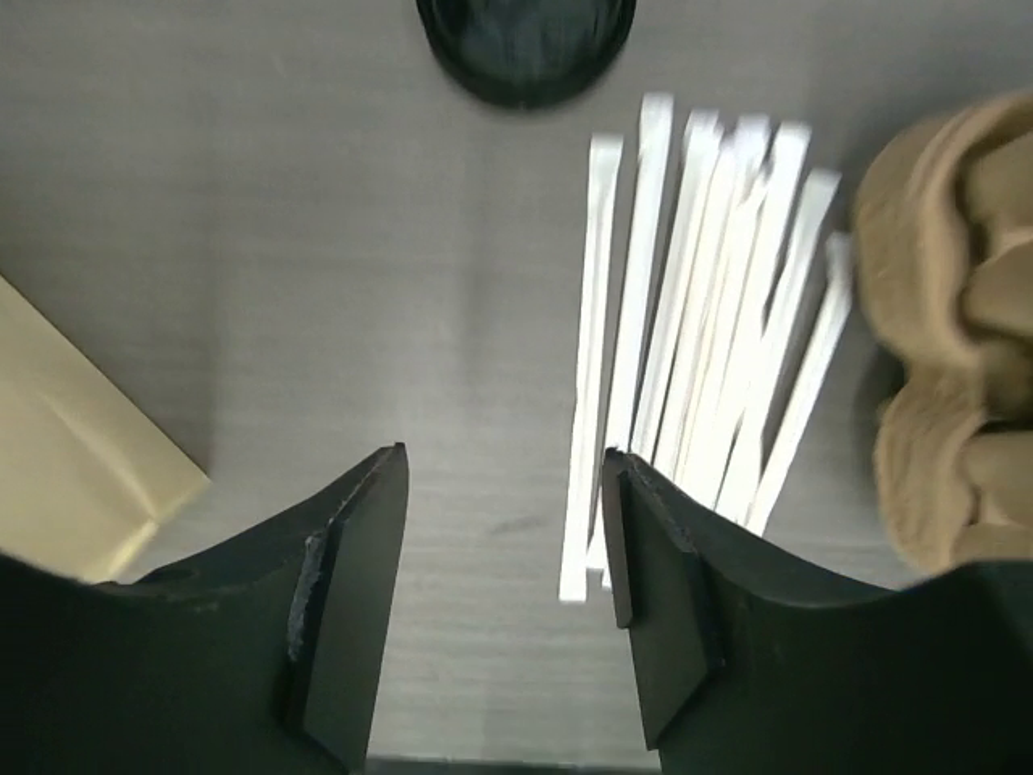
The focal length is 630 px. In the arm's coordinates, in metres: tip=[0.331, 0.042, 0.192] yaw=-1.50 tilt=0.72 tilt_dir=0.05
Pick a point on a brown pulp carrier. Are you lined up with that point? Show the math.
Brown pulp carrier: pixel (953, 323)
Spot straight below the gripper: (507, 368)
Gap right in the picture ≈ 0.171 m
Gap up in the picture ≈ 0.029 m
Picture right, in the arm's axes = (cos(yaw), sin(yaw)) = (cos(-1.50), sin(-1.50)) = (0.071, -0.997)
Picture up, in the arm's axes = (-sin(yaw), cos(yaw)) = (0.997, 0.071)
Move = gap right × picture right + gap up × picture up = 0.171 × (0.071, -0.997) + 0.029 × (0.997, 0.071) = (0.041, -0.168) m
Goal = tip + move = (0.331, 0.042) + (0.041, -0.168) = (0.372, -0.126) m
Length of the move = √(0.041² + (-0.168)²) = 0.173 m
Lined up (within 0.02 m)? 0.173 ≥ 0.02, so no
